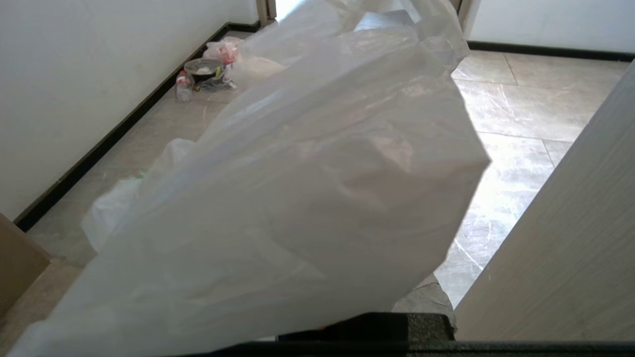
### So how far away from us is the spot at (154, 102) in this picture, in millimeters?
1385mm

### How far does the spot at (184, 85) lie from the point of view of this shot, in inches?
55.3in

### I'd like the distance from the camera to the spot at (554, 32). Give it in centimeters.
164.2cm

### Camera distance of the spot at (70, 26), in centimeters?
97.8cm

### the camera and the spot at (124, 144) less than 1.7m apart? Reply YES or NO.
YES

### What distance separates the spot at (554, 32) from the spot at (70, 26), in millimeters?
2109mm

